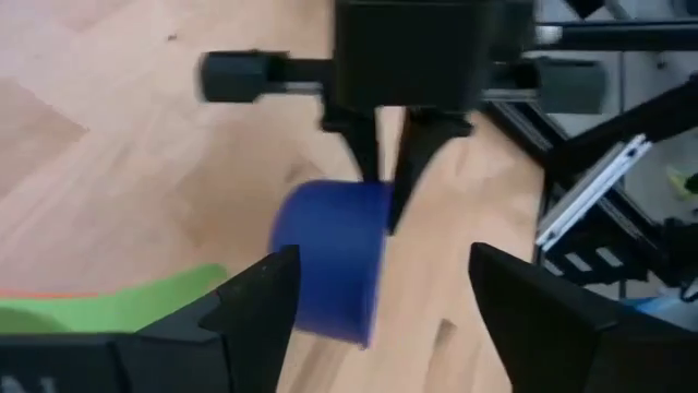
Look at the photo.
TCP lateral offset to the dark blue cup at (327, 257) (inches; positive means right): -0.8
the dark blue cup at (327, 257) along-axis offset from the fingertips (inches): 0.9
